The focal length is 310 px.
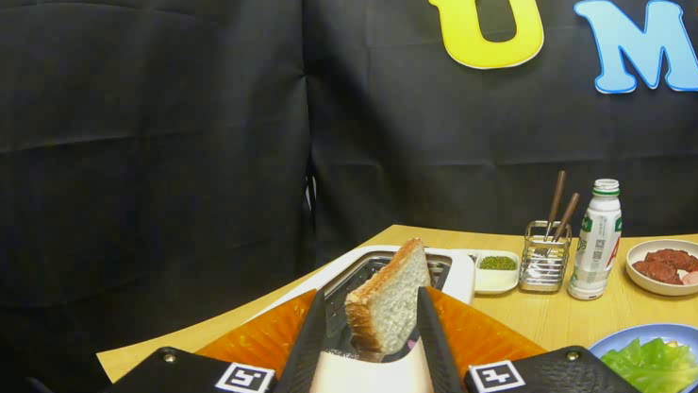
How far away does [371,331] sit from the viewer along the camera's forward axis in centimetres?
13.0

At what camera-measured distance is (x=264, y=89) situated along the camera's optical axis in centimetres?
83.3

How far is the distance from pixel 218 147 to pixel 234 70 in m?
0.252

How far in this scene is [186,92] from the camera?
0.649m

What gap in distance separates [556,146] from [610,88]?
23.3cm

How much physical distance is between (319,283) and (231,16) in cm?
87.3

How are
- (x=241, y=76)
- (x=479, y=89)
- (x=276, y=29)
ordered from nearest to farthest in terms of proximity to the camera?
(x=479, y=89) → (x=241, y=76) → (x=276, y=29)

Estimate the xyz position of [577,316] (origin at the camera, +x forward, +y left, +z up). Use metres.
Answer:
(0.312, -0.311, -0.203)

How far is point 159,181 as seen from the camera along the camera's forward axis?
2.060 ft

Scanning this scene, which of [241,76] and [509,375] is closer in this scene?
[509,375]

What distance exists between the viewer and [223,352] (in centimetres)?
8.3

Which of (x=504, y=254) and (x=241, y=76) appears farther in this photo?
(x=241, y=76)

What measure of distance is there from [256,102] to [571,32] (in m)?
0.898

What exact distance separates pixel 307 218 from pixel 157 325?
0.617 meters

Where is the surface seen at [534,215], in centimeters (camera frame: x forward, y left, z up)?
(67.5, -46.1, -6.5)

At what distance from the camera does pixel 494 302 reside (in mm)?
408

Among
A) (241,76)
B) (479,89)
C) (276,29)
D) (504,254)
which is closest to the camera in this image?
(504,254)

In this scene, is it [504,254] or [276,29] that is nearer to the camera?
[504,254]

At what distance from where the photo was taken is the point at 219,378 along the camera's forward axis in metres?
0.063

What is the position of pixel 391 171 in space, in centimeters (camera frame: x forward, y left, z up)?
(86.9, -12.2, 8.1)

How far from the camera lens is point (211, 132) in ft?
2.370

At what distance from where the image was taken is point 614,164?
0.532 m

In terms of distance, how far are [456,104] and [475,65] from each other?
0.135m
